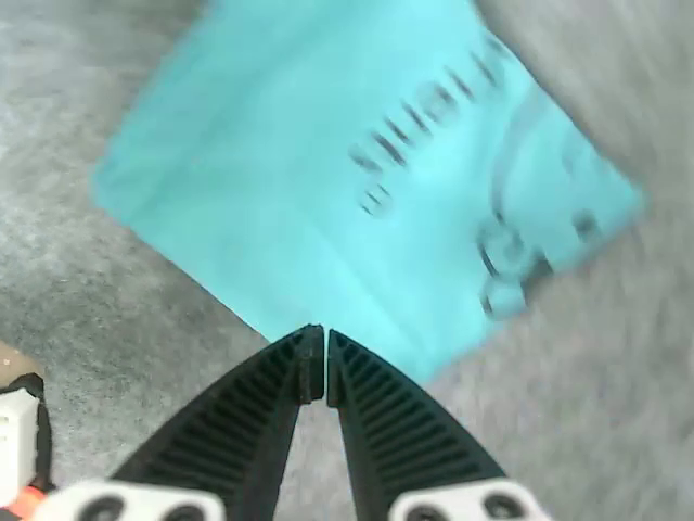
**Question:** What's the camera depth reading for the point at (350, 92)? Give it in m.
**Answer:** Maybe 0.193m.

**Question:** What's the camera depth reading for the point at (166, 46)? Give it in m.
**Answer:** Maybe 0.188m.

**Question:** What's the camera depth reading for the point at (142, 352)? Give it in m.
**Answer:** Maybe 0.231m.

**Question:** What's the camera depth reading for the point at (553, 319)? Give it in m.
**Answer:** Maybe 0.226m.

**Question:** What's the camera depth reading for the point at (99, 194)? Give it in m.
**Answer:** Maybe 0.206m.

**Question:** What's the camera depth reading for the point at (284, 28)? Give it in m.
**Answer:** Maybe 0.186m.

**Question:** The point at (514, 470): less than 0.1m from camera? (Y/N)
**Answer:** N

